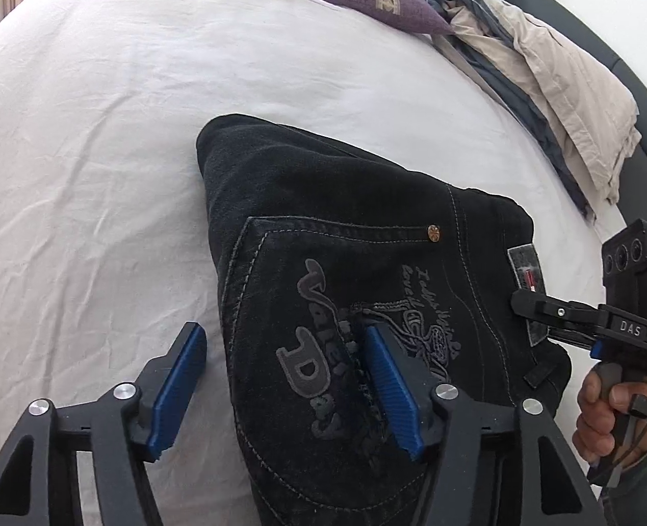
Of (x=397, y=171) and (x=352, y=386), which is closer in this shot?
(x=352, y=386)

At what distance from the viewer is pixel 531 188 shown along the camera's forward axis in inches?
20.14

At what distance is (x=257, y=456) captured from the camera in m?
0.082

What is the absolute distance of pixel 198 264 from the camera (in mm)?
144

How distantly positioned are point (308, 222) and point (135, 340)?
0.289 ft

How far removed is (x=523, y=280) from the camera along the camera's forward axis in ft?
0.703

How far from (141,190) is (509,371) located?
24.5 centimetres

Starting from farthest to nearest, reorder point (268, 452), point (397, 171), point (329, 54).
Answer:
point (329, 54)
point (397, 171)
point (268, 452)

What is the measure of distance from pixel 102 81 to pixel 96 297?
170mm

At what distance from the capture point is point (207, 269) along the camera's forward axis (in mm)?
145

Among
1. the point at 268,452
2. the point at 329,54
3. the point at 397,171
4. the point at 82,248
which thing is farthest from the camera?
the point at 329,54

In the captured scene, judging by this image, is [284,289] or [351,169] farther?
[351,169]

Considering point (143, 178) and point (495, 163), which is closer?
point (143, 178)

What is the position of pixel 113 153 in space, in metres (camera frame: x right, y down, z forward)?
(-0.121, -0.064, 0.146)

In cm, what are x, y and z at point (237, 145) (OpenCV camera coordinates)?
(-4.0, -5.6, 13.9)

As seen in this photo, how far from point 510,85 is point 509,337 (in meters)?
0.985

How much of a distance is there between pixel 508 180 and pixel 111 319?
53.8 cm

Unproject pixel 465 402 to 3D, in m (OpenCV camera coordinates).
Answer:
(0.038, 0.036, 0.071)

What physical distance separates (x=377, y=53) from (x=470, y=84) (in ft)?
1.559

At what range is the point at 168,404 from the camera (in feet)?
0.235

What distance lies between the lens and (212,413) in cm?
11.4

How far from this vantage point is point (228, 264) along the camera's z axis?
0.351ft

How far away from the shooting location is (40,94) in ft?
0.431
